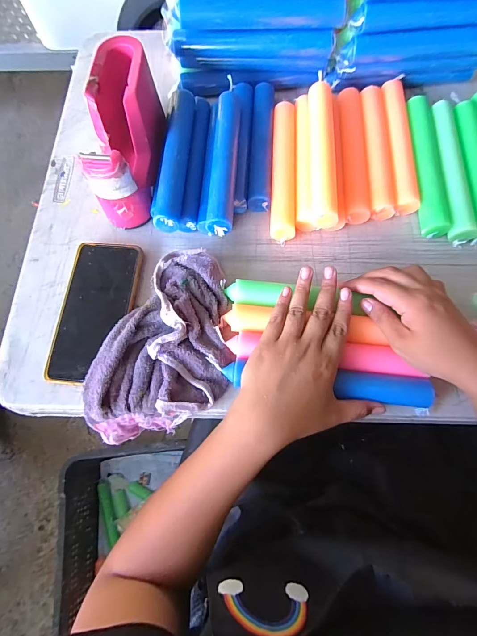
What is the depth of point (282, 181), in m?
0.41
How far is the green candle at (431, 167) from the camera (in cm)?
41.1
